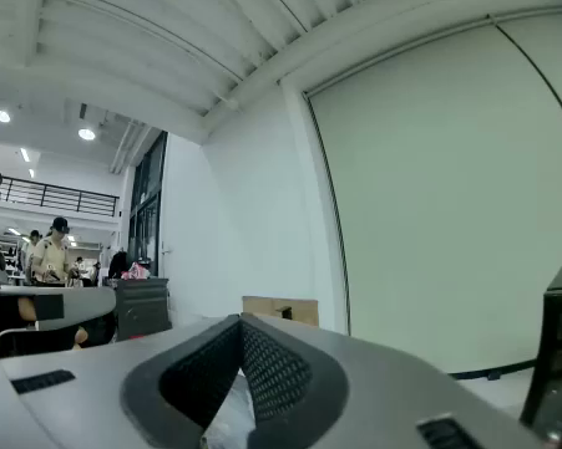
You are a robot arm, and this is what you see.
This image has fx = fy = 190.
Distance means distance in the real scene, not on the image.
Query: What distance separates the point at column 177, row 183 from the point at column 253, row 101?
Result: Around 1.42 m
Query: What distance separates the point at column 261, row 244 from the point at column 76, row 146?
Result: Around 5.97 m
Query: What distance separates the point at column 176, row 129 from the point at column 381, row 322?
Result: Around 2.45 m
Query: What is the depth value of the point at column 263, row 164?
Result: Around 1.41 m
